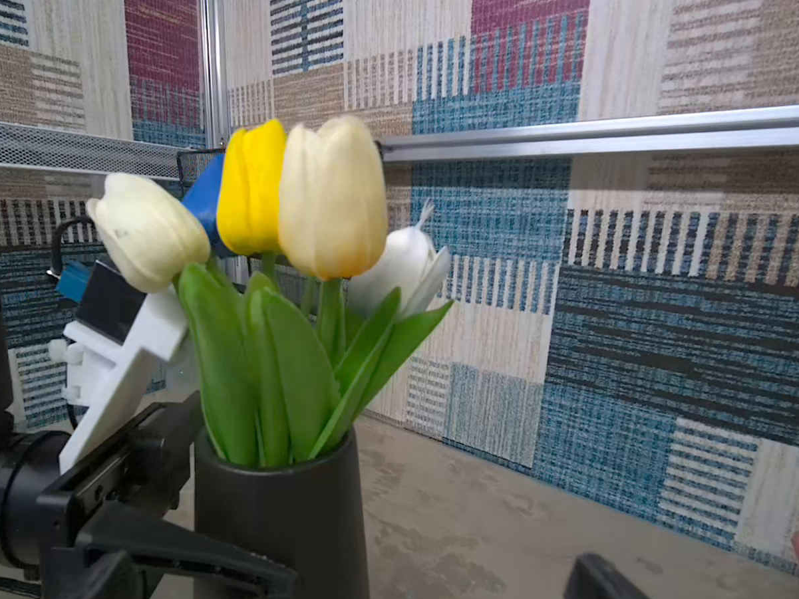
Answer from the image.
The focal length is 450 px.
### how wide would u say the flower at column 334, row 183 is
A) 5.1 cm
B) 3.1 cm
B) 3.1 cm

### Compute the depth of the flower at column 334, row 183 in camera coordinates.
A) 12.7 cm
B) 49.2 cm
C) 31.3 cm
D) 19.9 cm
A) 12.7 cm

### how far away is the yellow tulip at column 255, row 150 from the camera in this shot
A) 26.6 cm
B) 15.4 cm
B) 15.4 cm

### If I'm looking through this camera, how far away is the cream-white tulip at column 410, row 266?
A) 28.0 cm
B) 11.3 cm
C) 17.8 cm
C) 17.8 cm

